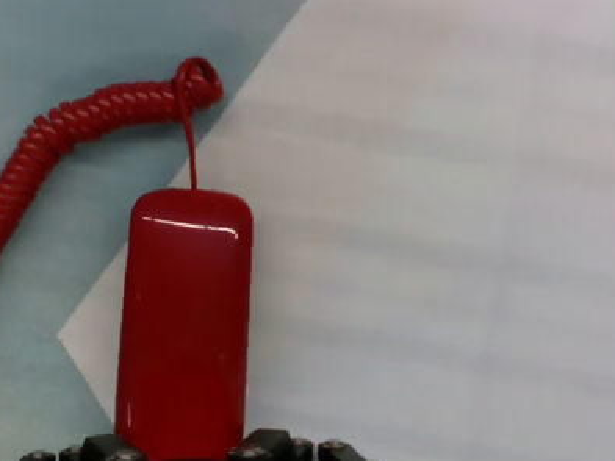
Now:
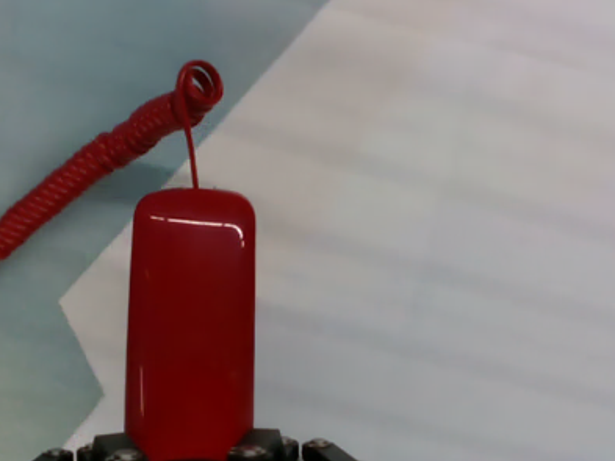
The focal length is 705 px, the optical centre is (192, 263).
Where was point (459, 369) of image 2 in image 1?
out of view
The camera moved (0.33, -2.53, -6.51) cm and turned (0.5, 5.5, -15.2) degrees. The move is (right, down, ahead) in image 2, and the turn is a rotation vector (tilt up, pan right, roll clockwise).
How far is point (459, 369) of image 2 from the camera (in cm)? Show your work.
In image 1: out of view, so can't triangulate
Depth ≈ 34.6 cm
